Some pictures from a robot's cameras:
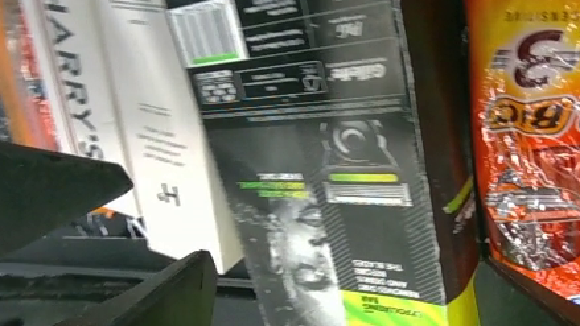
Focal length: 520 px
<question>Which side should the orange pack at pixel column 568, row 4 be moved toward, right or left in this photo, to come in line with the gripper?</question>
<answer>left</answer>
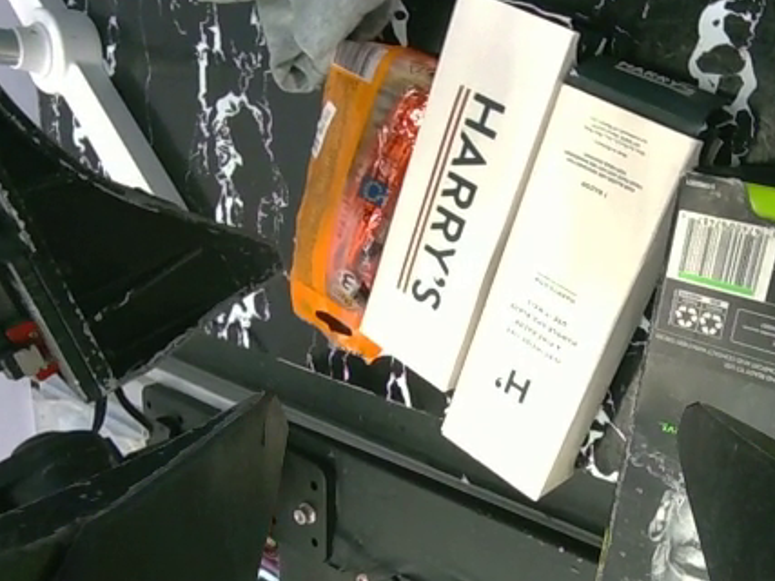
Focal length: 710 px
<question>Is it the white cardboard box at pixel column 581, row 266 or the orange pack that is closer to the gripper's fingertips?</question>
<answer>the white cardboard box</answer>
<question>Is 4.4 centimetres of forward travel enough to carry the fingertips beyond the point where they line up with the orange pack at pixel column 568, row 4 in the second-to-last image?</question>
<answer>no</answer>
